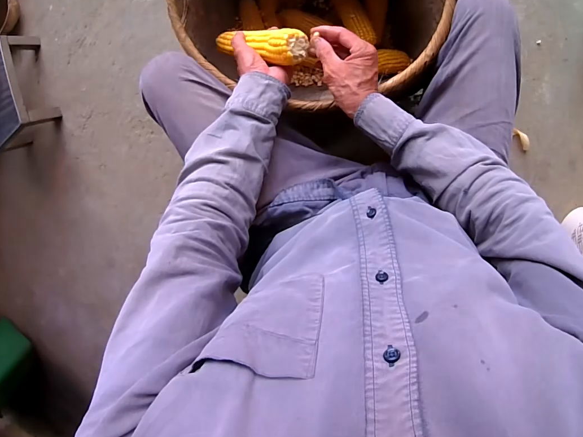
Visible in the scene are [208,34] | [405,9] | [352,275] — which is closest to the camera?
[352,275]

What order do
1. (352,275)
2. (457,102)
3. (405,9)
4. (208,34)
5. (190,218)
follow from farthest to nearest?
(405,9) → (208,34) → (457,102) → (190,218) → (352,275)

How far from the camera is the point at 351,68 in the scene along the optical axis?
405 millimetres

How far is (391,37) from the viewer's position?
76.8 centimetres

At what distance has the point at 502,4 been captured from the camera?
356 mm

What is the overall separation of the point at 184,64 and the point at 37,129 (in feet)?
3.302

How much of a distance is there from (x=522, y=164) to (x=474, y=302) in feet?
2.802

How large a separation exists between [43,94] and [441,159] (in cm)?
133.0

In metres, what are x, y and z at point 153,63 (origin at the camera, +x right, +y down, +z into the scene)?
(-0.205, -0.225, 0.447)

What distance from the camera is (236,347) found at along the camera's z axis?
0.705 ft

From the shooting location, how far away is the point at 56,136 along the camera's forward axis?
1.037 m

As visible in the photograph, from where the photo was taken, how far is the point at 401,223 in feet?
1.021

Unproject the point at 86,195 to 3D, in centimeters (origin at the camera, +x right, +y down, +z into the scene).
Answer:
(-74.3, -6.7, 110.5)

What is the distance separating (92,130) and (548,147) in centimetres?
144.9

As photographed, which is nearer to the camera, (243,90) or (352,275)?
(352,275)

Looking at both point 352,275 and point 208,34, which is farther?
point 208,34

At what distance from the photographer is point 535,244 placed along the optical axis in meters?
0.272

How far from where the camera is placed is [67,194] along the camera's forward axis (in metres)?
1.119

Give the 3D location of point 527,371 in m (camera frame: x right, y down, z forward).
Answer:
(0.138, 0.095, 0.157)

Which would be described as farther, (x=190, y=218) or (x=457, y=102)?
(x=457, y=102)

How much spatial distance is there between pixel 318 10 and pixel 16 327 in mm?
2385

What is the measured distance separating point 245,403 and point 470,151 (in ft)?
1.142

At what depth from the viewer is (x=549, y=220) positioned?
0.921 ft
